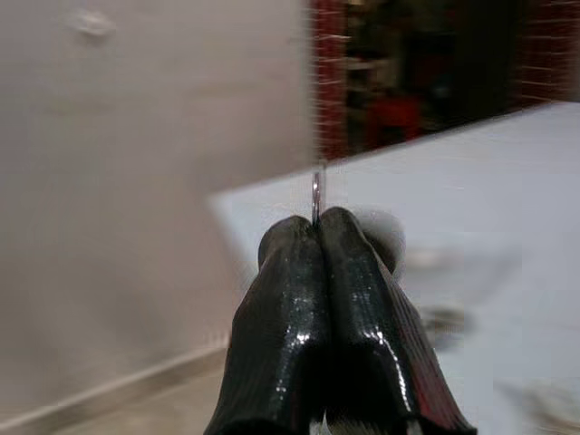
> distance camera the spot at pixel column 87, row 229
~87.9 centimeters.
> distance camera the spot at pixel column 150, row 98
~85.2 centimeters.
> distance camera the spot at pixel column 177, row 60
~84.6 centimeters.
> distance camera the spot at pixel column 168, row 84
~85.4 centimeters.
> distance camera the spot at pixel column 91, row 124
~83.4 centimeters.
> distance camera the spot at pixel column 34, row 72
~79.5 centimeters.
